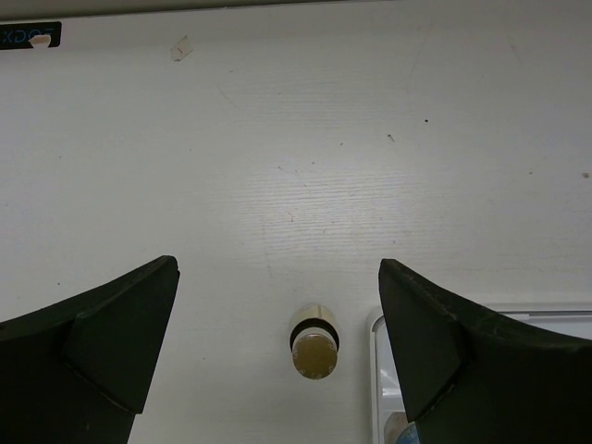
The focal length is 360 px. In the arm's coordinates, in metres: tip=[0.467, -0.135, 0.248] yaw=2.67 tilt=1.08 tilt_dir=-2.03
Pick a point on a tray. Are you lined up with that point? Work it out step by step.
Tray: at (376, 388)
Spot straight below the gripper: (291, 285)
Offset right in the image ≈ 0.077 m
Offset up in the image ≈ -0.093 m
Image right, in the arm's axes = (cos(yaw), sin(yaw)) = (cos(2.67), sin(2.67)) = (-0.891, 0.454)
Image up, in the arm's axes = (-sin(yaw), cos(yaw)) = (-0.454, -0.891)
Move = offset right × image right + offset up × image up = 0.077 × (-0.891, 0.454) + (-0.093) × (-0.454, -0.891) = (-0.026, 0.118) m
New position = tip + move = (0.467, -0.135) + (-0.026, 0.118) = (0.441, -0.017) m
Length of the move = √((-0.026)² + 0.118²) = 0.121 m
Lined up (within 0.02 m)? 0.121 ≥ 0.02, so no
